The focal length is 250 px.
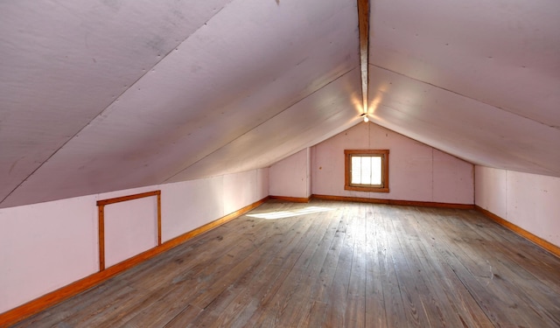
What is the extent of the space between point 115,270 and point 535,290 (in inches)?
159

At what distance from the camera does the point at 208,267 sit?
276 centimetres

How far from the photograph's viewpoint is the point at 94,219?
2449 mm

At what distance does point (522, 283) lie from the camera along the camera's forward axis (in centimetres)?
237

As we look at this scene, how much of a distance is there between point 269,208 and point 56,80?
4999mm

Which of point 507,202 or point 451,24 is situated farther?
point 507,202

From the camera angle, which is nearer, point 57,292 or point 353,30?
point 353,30

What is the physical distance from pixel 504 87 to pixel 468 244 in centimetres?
285

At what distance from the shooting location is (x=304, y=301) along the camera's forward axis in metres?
2.12

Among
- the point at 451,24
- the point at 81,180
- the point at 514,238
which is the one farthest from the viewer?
the point at 514,238

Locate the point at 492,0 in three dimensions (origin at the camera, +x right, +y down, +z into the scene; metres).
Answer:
(0.74, -0.57, 0.87)

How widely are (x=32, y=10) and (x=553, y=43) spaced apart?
1.76m

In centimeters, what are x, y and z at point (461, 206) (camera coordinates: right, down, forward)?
(407, 96, 559)

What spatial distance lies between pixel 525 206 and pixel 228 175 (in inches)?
187

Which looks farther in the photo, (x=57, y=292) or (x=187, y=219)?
(x=187, y=219)

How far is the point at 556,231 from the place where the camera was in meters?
3.05

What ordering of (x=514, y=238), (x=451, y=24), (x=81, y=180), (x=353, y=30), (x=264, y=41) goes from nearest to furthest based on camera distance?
(x=451, y=24)
(x=264, y=41)
(x=353, y=30)
(x=81, y=180)
(x=514, y=238)

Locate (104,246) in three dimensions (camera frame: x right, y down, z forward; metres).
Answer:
(-1.77, 0.83, 2.52)

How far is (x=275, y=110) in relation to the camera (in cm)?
258

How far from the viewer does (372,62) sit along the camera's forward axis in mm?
2135

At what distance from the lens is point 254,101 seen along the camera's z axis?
2127 millimetres

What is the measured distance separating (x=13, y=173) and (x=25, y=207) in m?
0.73

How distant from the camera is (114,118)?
4.43 ft
